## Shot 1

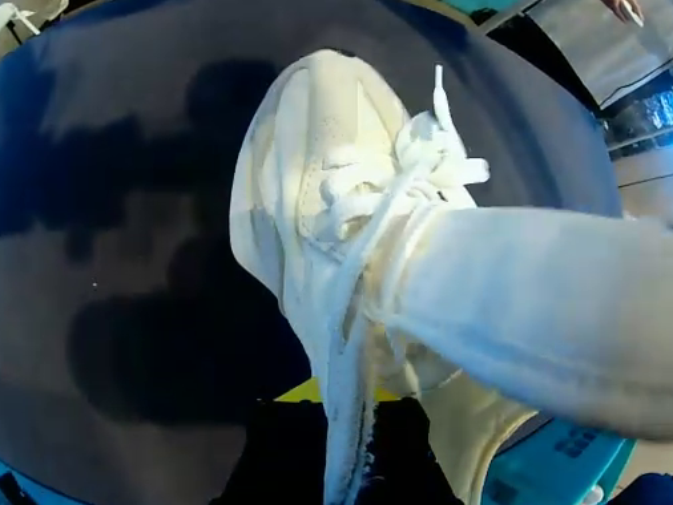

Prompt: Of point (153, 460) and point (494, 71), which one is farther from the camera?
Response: point (494, 71)

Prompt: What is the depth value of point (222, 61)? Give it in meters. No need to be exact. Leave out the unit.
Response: 0.20

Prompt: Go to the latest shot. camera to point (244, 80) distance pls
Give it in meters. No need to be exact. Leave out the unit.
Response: 0.21

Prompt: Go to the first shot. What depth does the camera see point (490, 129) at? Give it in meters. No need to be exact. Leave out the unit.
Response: 0.28

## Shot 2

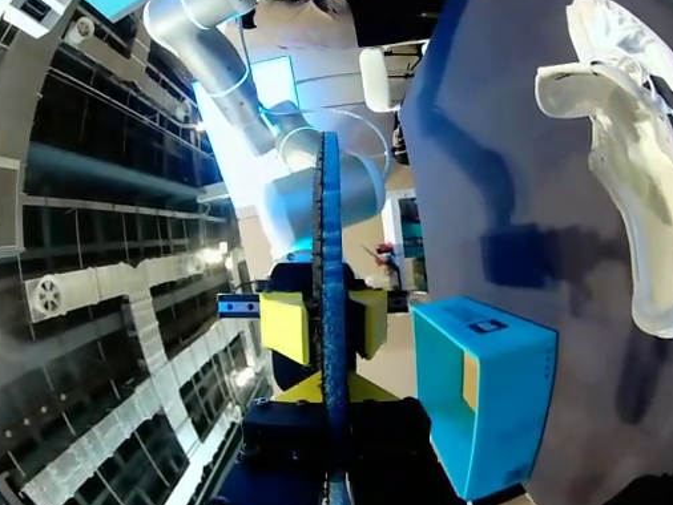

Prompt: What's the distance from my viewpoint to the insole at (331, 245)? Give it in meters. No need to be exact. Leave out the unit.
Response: 0.08

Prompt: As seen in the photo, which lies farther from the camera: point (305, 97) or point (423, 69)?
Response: point (305, 97)

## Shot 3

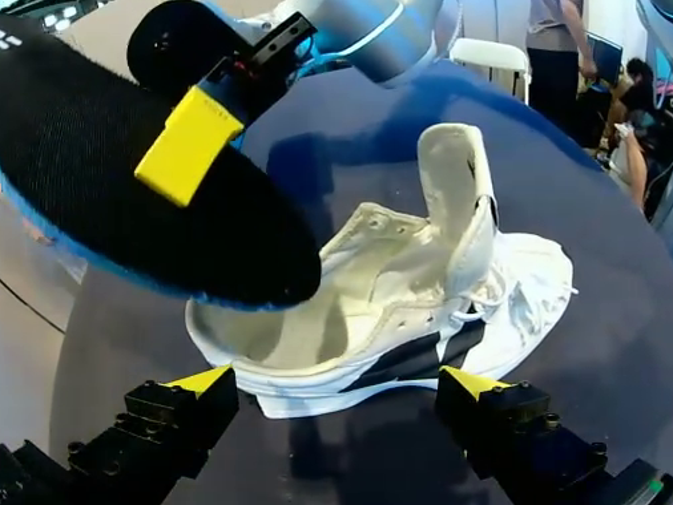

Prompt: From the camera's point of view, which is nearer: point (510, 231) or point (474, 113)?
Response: point (510, 231)

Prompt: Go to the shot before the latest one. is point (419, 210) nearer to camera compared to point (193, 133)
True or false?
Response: True.

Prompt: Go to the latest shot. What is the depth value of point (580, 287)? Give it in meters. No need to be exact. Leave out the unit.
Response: 0.21

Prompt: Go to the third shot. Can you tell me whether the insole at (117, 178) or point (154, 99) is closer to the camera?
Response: insole at (117, 178)

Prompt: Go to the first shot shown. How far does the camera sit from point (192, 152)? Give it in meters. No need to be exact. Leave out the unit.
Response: 0.19

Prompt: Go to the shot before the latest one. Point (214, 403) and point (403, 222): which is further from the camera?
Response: point (214, 403)

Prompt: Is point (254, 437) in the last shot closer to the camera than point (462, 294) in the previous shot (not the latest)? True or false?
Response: True.

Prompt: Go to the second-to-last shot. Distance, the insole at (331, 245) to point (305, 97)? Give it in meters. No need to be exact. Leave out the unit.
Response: 2.29

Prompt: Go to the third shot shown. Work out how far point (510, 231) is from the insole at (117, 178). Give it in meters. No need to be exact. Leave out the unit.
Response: 0.33

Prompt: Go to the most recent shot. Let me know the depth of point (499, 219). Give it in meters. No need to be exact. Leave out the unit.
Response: 0.28

